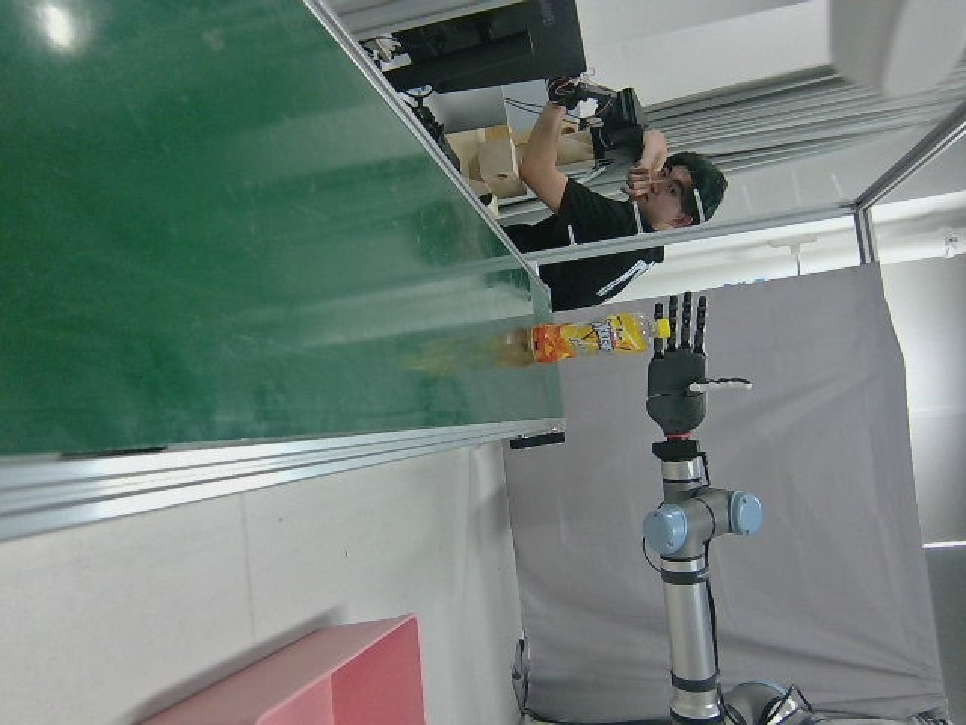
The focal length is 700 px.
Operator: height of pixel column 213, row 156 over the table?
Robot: roughly 0.0 inches
